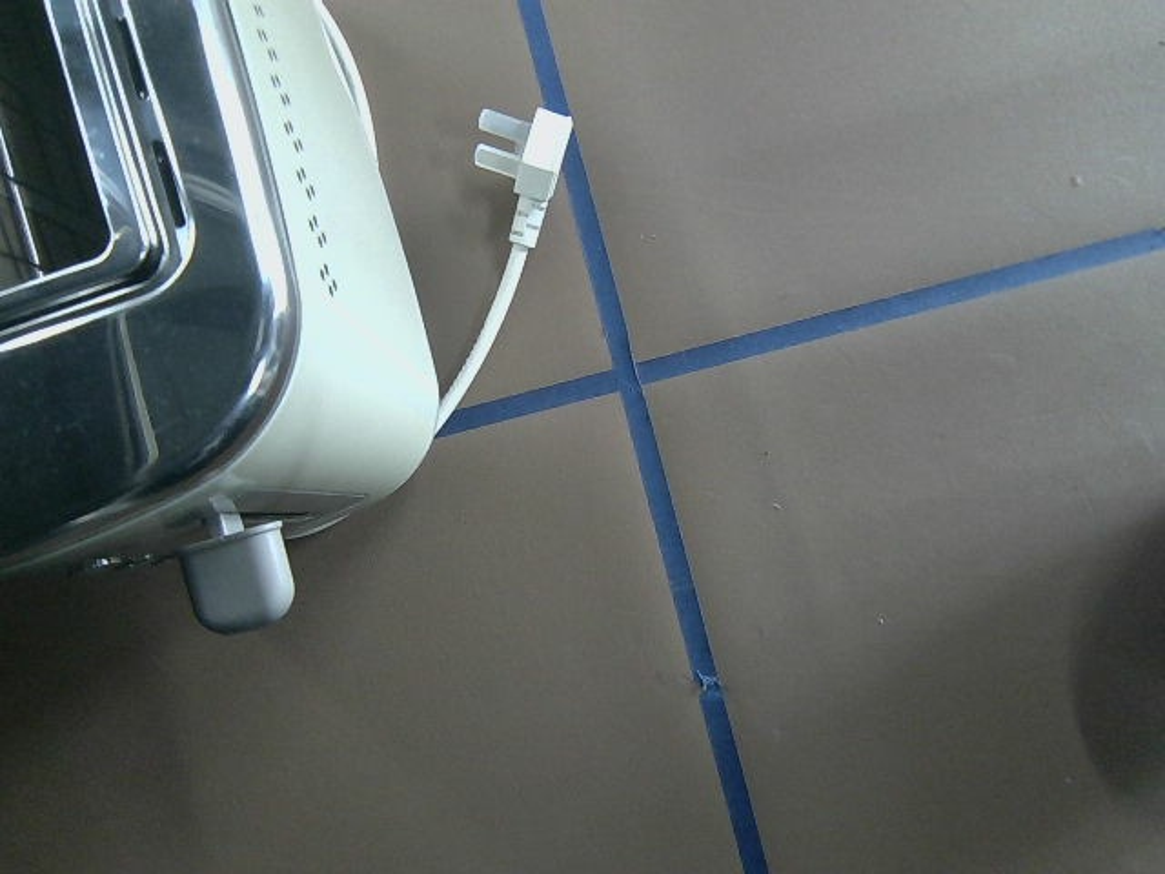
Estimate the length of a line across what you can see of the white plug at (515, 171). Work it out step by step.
Real size ≈ 3.6 cm
Endpoints: (476, 160), (556, 184)
Size in pixels = √((556 − 476)² + (184 − 160)²) = 84 px
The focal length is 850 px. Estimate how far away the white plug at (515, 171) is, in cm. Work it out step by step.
Depth = focal length × real size / size in pixels = 850 × 3.6 / 84 = 36.4 cm
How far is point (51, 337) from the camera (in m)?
0.181
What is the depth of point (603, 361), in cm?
36.4
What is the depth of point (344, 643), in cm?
36.0
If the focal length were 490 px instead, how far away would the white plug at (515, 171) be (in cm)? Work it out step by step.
Depth = focal length × real size / size in pixels = 490 × 3.6 / 84 = 21.0 cm
